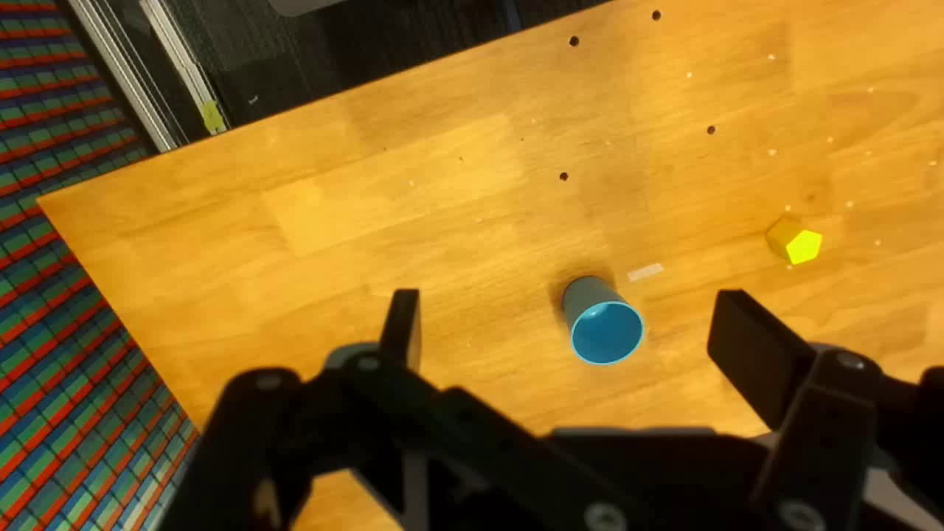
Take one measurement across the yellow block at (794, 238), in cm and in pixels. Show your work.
Physical size ~ 4.4 cm
Edge pixels: (782, 258), (803, 226)
Size in pixels = sqrt((803 - 782)**2 + (258 - 226)**2) = 38 px
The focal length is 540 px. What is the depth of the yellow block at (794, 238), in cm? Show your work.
Depth = focal length * physical size / size in pixels = 540 * 4.4 / 38 = 62.5 cm
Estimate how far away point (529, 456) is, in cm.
8.0
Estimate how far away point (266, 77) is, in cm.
119.4
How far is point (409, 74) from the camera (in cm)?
53.4
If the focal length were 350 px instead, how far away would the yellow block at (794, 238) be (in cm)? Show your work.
Depth = focal length * physical size / size in pixels = 350 * 4.4 / 38 = 40.5 cm
